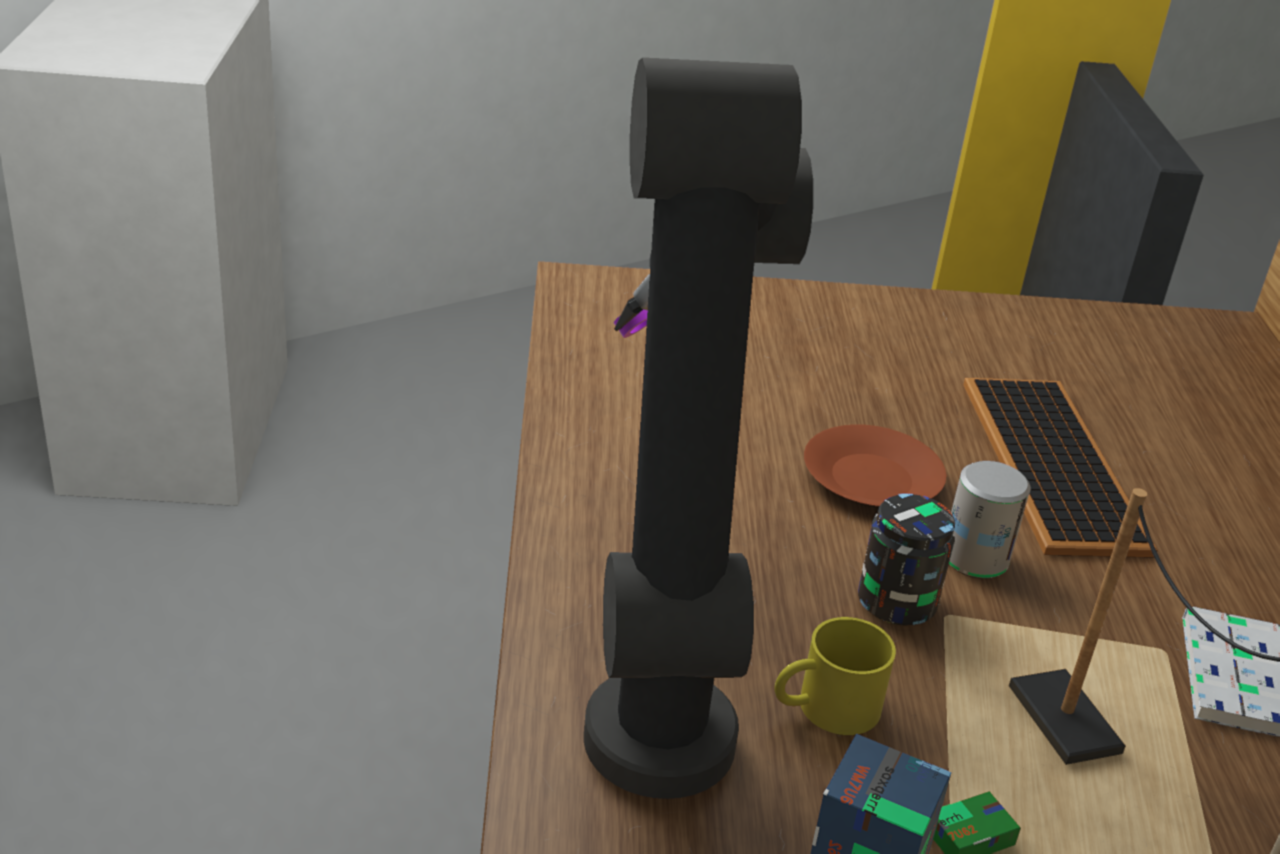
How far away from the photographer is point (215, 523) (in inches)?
120.60

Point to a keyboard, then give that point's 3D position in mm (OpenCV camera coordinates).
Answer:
[1055,466], at (499, 47, 1786)

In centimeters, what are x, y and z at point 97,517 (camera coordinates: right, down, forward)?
(-111.1, 18.5, 304.7)

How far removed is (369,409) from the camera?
3465 mm

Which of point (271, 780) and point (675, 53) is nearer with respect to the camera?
point (271, 780)

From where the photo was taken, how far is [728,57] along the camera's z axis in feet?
13.18

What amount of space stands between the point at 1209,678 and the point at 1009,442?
1.392ft

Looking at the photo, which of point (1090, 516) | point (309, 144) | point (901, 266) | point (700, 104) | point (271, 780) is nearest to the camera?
point (700, 104)

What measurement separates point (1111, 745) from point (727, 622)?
1.397 ft

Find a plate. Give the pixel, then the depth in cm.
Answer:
[873, 463], 178.1 cm

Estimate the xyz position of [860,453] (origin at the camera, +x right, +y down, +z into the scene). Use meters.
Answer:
(0.266, 0.032, 1.797)

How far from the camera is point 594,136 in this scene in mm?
3901

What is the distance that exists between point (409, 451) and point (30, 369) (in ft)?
2.87

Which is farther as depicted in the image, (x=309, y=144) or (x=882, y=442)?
(x=309, y=144)

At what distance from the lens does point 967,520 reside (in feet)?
5.20

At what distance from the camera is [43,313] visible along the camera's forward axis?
285.6 centimetres

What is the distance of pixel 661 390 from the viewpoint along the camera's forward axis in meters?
1.19

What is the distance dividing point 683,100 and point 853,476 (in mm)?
759

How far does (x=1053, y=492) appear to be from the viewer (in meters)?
1.74
